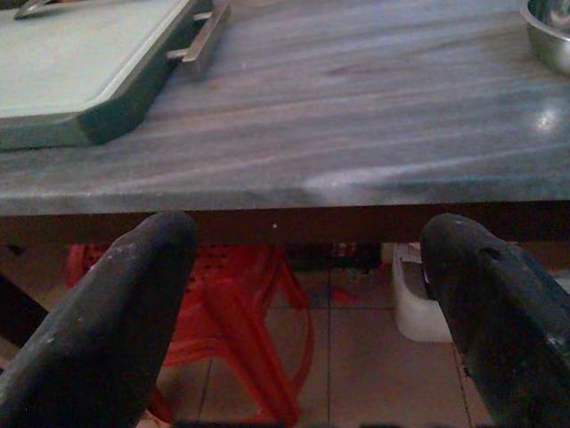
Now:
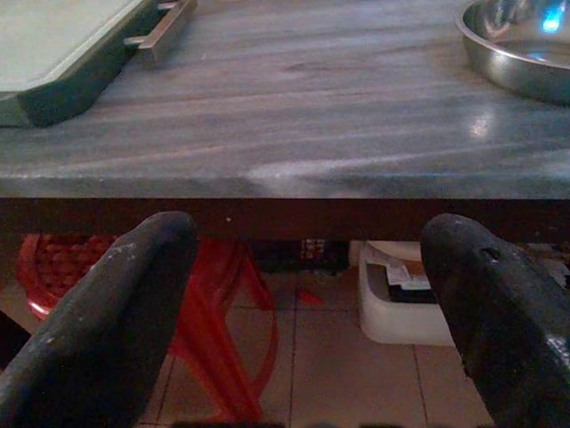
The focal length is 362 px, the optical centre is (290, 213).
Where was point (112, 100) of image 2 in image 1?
[161, 114]
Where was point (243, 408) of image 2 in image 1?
[283, 407]
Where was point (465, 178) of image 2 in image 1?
[529, 181]
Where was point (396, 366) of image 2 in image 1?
[435, 364]
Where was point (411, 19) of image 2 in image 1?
[451, 12]
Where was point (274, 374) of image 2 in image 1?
[311, 373]
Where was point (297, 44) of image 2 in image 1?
[335, 46]
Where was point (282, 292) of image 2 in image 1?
[315, 291]
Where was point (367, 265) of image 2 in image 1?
[402, 263]
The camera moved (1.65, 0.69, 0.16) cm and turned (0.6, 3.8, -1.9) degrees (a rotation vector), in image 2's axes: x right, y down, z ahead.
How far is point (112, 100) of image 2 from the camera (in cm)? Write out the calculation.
Same point in image 1: (161, 114)
Lens distortion: small
Corrected for the turn = (161, 114) rotated by (-0.6, -3.8, 1.9) degrees = (137, 111)
Parallax in x = 137 - 112 = 25 px
Pixels from centre = 137 - 290 = -153 px
Depth = (focal length * move right - pixels from centre * move ahead) / parallax = (362 * 1.65 - (-153) * 0.16) / 25 = (597.3 - (-24.48)) / 25 = 621.78 / 25 = 24.9 cm
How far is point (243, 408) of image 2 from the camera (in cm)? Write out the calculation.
Same point in image 1: (283, 407)
Lens distortion: small
Corrected for the turn = (283, 407) rotated by (-0.6, -3.8, 1.9) degrees = (252, 412)
Parallax in x = 252 - 243 = 9 px, too small to triangulate
Depth: about 65.9 cm
